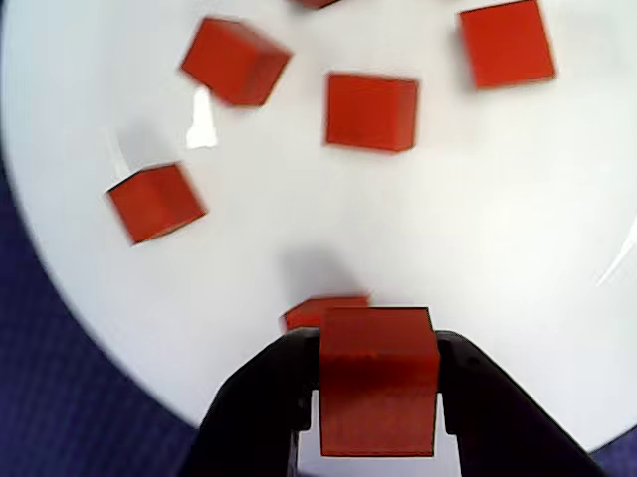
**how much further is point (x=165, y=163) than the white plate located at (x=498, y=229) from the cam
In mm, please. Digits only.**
37

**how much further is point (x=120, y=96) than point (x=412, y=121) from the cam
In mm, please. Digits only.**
44

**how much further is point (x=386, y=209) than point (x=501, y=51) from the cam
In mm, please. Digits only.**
42

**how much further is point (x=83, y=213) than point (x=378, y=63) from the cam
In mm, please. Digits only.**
57

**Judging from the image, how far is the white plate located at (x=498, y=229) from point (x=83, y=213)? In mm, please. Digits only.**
177

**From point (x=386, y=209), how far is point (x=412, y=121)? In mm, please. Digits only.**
30

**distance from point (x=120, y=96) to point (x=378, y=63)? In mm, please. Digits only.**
112

